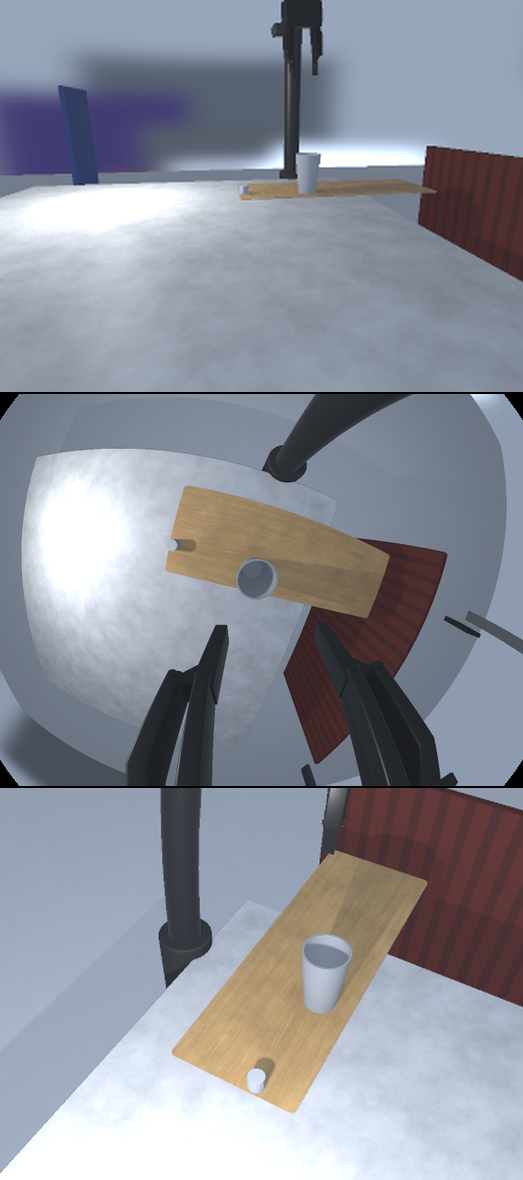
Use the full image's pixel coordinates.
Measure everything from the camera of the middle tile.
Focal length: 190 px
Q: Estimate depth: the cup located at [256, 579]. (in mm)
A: 430 mm.
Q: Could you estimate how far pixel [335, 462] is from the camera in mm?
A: 946 mm.
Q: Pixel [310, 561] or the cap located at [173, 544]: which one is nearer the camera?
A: The cap located at [173, 544].
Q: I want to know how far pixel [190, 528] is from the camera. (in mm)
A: 393 mm.
